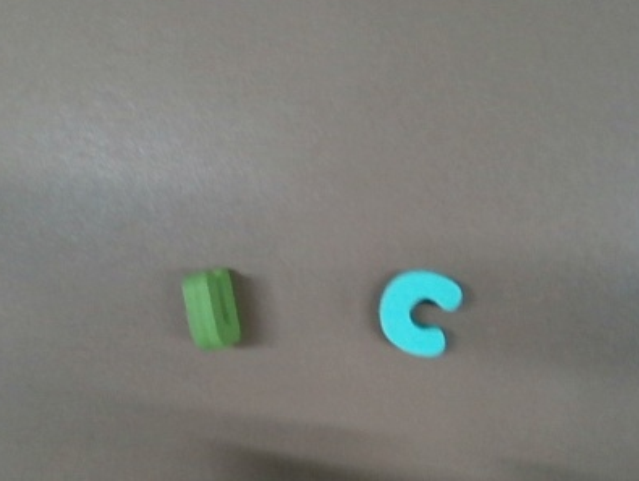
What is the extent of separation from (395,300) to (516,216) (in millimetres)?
43

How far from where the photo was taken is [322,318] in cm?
19.8

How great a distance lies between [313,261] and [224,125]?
0.170 feet

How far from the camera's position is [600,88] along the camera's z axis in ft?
0.613

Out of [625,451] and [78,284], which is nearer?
[625,451]

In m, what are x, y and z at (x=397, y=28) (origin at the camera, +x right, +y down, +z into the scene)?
(0.023, -0.063, 0.194)

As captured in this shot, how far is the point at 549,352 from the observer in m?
0.190

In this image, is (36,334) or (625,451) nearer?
(625,451)

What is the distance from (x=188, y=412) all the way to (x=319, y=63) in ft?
0.393

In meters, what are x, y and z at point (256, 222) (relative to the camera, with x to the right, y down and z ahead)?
(-0.020, -0.005, 0.201)

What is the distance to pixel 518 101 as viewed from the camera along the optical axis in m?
0.190

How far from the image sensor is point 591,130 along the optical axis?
18.8 centimetres

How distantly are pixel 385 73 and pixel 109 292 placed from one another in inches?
4.48

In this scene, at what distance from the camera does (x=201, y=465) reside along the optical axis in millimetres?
204

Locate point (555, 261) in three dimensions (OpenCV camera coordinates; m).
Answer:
(0.069, 0.007, 0.189)

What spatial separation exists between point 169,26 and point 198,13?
1.0cm

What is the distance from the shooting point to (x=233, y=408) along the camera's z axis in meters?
0.202

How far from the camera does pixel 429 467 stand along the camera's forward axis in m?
0.194

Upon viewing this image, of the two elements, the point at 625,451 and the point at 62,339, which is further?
the point at 62,339

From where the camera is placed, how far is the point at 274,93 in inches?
7.85

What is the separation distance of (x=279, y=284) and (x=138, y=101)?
76 millimetres
